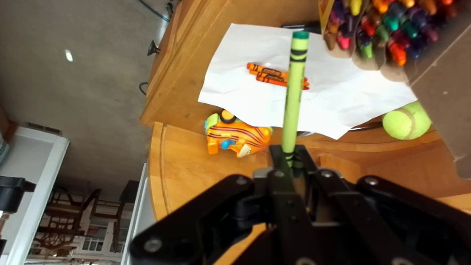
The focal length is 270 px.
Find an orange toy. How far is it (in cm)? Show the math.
Location: (231, 134)
Opposite edges: (205, 130), (269, 138)
Size in the image = √((269 - 205)² + (138 - 130)²) = 64 px
Real size ≈ 11.5 cm
Depth = focal length · real size / size in the image = 270 · 11.5 / 64 = 48.5 cm
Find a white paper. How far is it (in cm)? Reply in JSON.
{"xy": [350, 95], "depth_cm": 40.3}
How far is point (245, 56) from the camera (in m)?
0.34
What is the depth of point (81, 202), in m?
4.39
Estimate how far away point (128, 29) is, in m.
1.33
